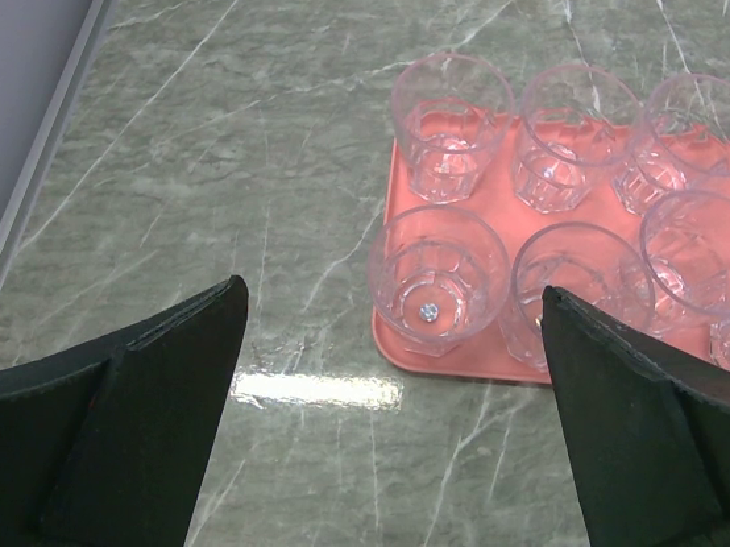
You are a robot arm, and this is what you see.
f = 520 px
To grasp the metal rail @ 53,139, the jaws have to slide left.
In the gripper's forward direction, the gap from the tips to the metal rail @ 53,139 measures 26.4 cm.
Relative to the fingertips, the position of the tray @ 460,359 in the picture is lower.
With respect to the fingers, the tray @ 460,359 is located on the right.
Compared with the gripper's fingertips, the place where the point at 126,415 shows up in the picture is lower.
